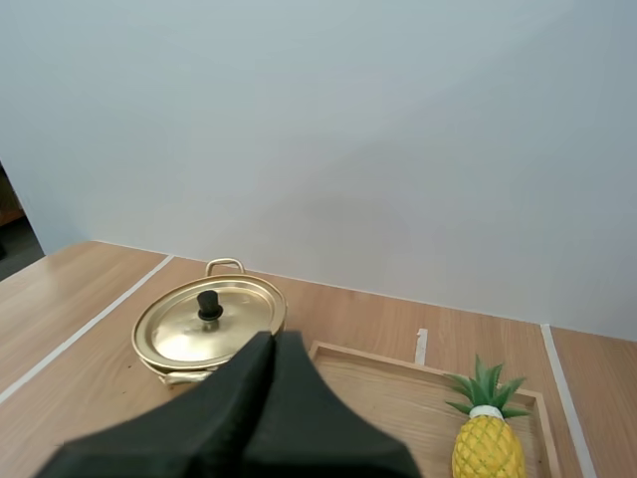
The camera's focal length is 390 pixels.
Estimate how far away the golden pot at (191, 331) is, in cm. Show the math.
True size ~ 17.0 cm
Edges: (147, 365), (266, 281)
Size in the image = sqrt((266 - 147)**2 + (365 - 281)**2) = 146 px
Distance from the camera = focal length * true size / size in the image = 390 * 17.0 / 146 = 45.4 cm
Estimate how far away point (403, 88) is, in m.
0.441
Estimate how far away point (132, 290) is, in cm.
60.5
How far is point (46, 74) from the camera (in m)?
0.579
